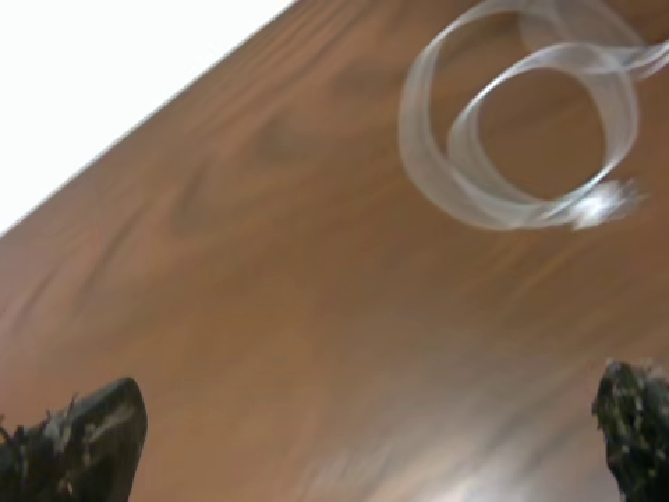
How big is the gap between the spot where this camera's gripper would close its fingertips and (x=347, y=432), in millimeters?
232

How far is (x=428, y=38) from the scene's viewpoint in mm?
279

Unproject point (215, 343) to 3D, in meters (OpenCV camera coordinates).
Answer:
(-0.092, 0.072, 0.356)

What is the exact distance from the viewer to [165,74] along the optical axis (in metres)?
0.337

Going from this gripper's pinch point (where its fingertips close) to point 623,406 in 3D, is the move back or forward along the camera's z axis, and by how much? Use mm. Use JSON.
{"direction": "back", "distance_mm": 18}

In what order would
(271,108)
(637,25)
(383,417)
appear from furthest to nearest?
(271,108), (383,417), (637,25)

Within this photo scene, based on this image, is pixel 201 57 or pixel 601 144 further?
pixel 201 57

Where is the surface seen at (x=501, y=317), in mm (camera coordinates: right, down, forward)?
(99, 39, 264)

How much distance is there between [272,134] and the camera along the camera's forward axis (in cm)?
32.9

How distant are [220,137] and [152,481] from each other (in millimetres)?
292

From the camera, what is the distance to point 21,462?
0.226ft

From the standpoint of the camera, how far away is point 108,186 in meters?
0.401

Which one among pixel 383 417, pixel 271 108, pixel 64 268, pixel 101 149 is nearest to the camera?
pixel 383 417

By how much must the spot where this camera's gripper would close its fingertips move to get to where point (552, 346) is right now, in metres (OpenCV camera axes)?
(0.120, 0.020, 0.157)

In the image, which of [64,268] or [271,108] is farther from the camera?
[64,268]

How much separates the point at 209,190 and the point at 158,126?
0.075 metres

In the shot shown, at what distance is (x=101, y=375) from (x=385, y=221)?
11.72 inches

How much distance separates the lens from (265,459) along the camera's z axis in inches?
13.33

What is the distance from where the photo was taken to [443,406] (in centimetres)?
28.0

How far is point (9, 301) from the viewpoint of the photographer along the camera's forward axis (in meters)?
0.464

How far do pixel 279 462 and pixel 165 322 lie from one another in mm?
144

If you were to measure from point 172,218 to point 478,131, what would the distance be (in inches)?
9.64

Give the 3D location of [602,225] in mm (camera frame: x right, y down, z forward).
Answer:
(148, -14, 240)

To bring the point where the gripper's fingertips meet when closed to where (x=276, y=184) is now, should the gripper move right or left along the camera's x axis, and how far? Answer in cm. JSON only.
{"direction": "left", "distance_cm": 4.6}

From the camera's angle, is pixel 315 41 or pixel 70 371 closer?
pixel 315 41

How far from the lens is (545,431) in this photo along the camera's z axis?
10.02 inches

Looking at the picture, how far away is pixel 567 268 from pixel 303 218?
172 mm
